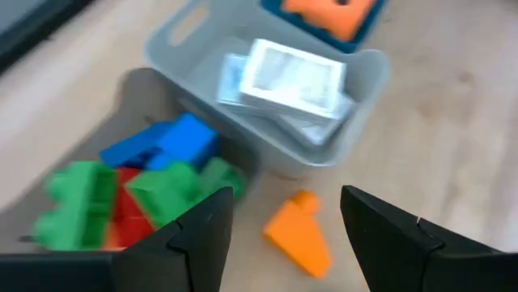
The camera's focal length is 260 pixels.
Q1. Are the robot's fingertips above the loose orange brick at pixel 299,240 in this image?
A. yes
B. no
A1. A.

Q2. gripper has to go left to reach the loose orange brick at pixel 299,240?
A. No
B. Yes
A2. A.

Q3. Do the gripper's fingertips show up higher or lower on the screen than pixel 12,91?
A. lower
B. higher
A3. A.

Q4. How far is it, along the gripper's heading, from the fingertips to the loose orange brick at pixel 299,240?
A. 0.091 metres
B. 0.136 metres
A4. A.

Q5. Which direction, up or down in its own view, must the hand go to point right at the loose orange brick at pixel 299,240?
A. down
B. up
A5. A.

